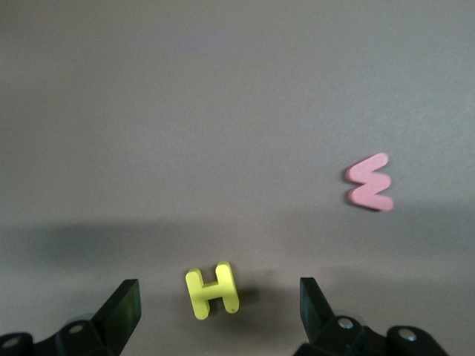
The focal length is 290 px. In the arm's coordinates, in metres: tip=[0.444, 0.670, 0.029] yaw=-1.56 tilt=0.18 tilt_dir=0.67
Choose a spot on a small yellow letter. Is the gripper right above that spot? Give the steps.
Small yellow letter: at (202, 292)
Going straight down, the gripper lands at: (225, 272)
Offset right in the image ≈ -0.015 m
Offset up in the image ≈ -0.013 m
Image right, in the arm's axes = (cos(yaw), sin(yaw)) = (cos(-1.56), sin(-1.56)) = (0.011, -1.000)
Image up, in the arm's axes = (-sin(yaw), cos(yaw)) = (1.000, 0.011)
Move = offset right × image right + offset up × image up = -0.015 × (0.011, -1.000) + (-0.013) × (1.000, 0.011) = (-0.013, 0.015) m
Target = tip + move = (0.444, 0.670) + (-0.013, 0.015) = (0.431, 0.685) m
Length of the move = √((-0.013)² + 0.015²) = 0.01985 m
Lined up (within 0.02 m)? 0.01985 < 0.02, so yes
